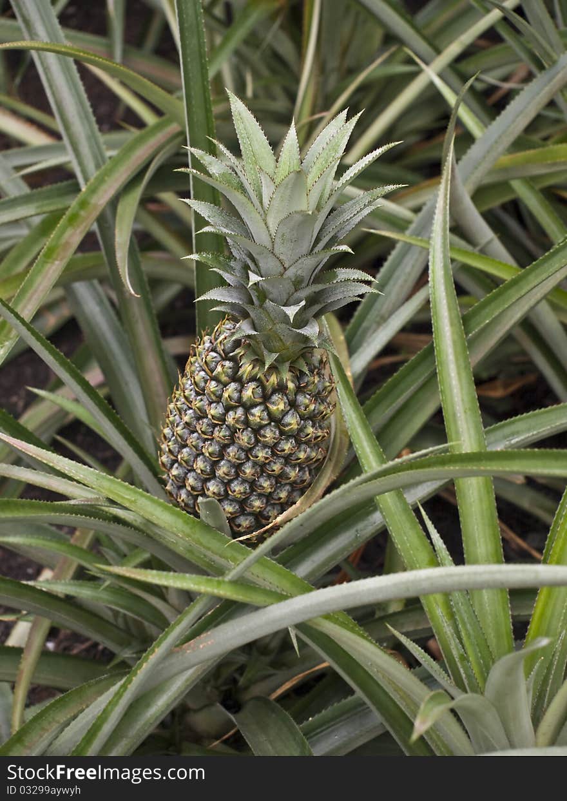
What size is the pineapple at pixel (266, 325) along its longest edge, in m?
0.292 m
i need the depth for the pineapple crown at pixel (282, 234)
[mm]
815 mm
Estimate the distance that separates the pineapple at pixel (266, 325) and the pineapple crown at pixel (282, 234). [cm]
6.9 cm
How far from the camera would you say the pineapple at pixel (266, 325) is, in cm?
85.1 cm
